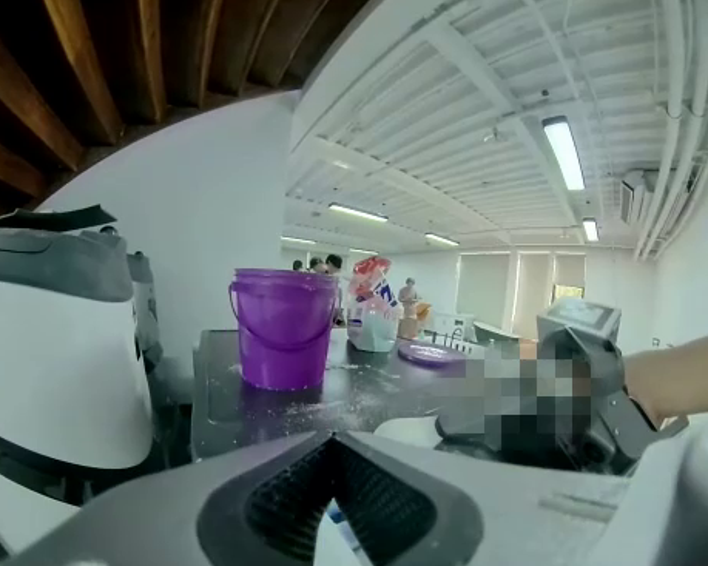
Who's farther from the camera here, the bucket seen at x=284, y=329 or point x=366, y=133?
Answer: point x=366, y=133
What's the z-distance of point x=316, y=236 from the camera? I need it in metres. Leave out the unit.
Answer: 4.936
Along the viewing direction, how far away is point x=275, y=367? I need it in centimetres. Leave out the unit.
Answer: 28.3
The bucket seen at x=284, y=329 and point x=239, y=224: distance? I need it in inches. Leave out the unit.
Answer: 55.7
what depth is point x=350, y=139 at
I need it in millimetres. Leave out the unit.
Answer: 2387
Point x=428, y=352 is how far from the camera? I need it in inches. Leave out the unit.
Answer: 21.2
